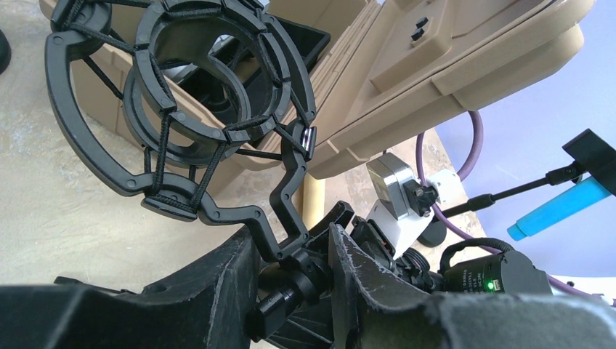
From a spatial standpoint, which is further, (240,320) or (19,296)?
(240,320)

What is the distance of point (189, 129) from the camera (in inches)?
3.90

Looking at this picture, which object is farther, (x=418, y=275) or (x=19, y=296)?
(x=418, y=275)

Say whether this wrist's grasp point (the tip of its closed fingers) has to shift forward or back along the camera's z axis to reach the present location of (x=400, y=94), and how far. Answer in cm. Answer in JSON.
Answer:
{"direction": "forward", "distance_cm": 4.4}

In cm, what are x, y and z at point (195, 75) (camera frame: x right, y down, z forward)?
(-14.8, -12.8, 39.3)

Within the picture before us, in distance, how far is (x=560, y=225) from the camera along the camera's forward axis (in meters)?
0.668

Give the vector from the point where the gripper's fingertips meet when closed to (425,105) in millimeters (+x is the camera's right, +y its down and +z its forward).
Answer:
(75, -67, 36)

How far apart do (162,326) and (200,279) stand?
0.034 metres

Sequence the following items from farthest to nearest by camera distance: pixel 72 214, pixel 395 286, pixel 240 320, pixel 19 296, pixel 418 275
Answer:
pixel 72 214 → pixel 418 275 → pixel 240 320 → pixel 395 286 → pixel 19 296

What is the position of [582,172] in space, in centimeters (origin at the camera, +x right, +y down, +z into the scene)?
(39.0, -0.7, 44.6)

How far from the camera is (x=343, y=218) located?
0.898 feet

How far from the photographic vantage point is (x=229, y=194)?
17.56 inches

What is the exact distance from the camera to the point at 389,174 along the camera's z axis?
0.230m

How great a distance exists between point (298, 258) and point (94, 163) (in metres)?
0.075

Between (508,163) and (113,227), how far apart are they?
79.4cm

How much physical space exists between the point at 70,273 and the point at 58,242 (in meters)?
0.034

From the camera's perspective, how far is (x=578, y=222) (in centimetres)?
64.4

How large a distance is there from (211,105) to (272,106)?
32.9cm

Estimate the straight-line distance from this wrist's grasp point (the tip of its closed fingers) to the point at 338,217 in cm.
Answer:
12.9

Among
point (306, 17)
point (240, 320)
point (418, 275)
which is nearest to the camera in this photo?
point (240, 320)

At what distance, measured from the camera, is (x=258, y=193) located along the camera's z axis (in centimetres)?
47.3

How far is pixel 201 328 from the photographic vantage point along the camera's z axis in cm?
6.3

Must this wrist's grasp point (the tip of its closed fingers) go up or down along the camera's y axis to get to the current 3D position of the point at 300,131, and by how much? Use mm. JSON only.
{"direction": "up", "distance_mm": 43}

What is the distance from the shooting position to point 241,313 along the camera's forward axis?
10.1 centimetres

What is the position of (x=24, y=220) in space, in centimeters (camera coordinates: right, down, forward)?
(-29.2, 4.4, 31.3)

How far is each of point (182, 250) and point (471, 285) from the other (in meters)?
0.318

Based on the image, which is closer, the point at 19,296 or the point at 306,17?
the point at 19,296
